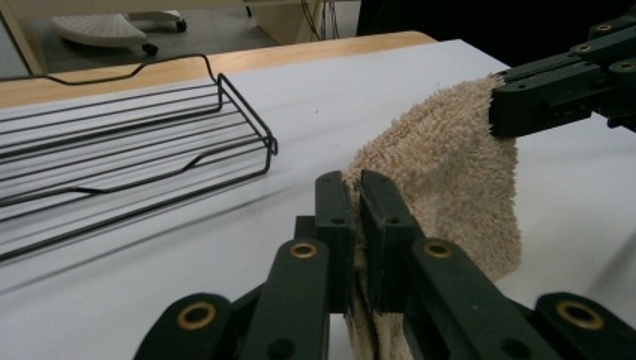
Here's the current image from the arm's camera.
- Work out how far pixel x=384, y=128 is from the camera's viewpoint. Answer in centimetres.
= 37.8
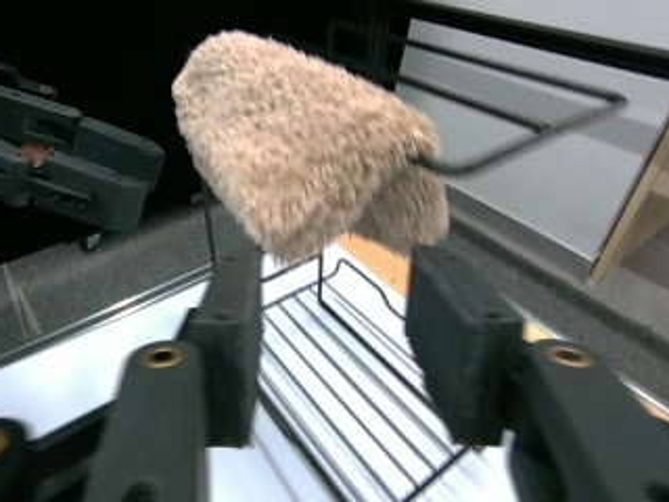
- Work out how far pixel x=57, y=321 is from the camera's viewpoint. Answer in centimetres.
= 123.6
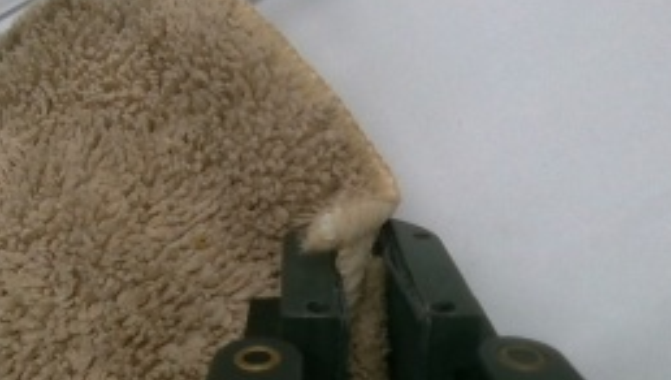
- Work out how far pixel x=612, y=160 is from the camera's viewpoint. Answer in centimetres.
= 12.6
